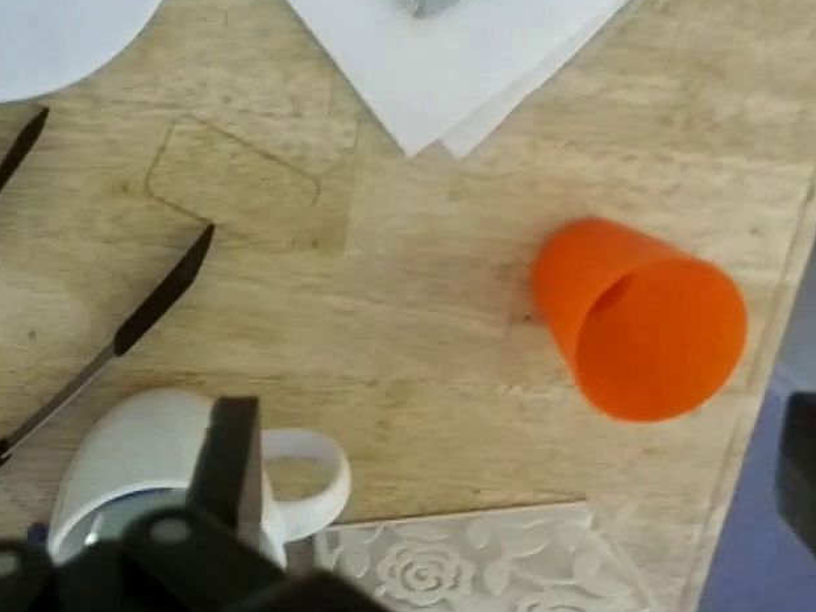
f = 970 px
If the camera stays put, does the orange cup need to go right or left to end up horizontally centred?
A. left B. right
A.
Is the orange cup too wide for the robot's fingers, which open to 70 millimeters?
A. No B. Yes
B.
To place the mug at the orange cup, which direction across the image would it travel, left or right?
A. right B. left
A.
